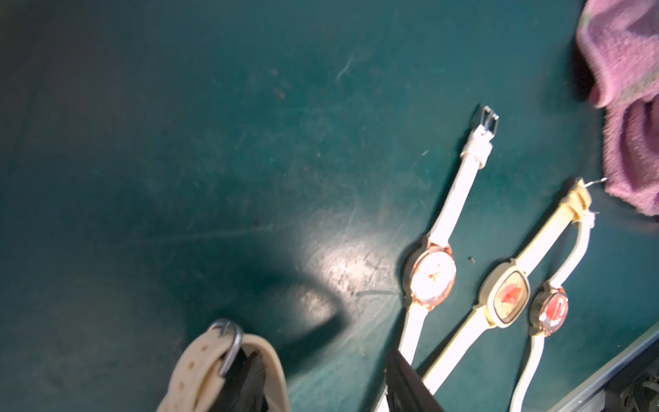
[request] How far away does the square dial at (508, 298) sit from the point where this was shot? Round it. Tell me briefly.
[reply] 6 inches from the camera.
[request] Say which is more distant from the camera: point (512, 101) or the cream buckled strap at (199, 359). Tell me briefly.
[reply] Point (512, 101) is the farther one.
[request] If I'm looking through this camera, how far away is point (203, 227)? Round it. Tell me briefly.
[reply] 3 inches from the camera.
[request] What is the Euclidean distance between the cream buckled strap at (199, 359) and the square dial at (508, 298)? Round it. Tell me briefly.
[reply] approx 7 inches
